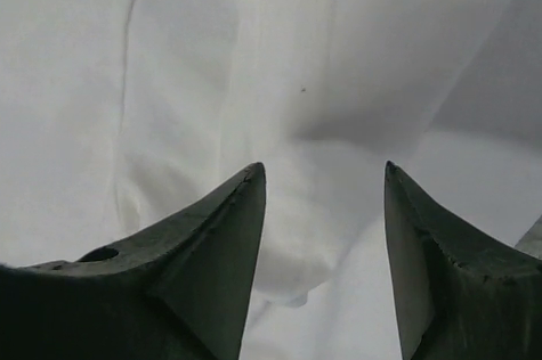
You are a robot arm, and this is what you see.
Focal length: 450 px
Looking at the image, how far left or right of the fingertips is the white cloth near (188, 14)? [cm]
5.2 centimeters left
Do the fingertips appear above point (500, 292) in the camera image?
yes
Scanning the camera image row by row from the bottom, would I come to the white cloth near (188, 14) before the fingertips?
no
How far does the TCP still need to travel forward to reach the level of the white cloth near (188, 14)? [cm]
5.8 centimeters
